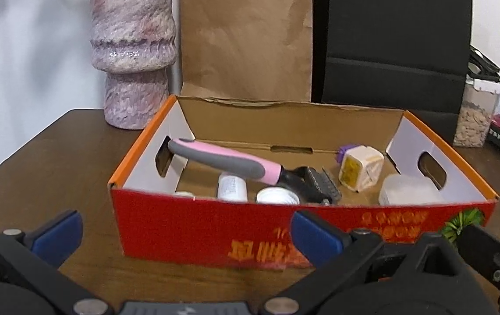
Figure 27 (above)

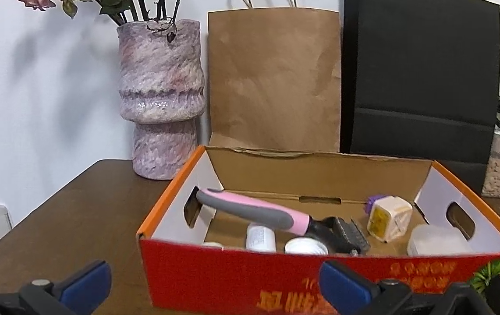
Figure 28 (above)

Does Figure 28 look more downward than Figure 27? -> No.
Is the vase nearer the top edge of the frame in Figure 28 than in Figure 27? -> No.
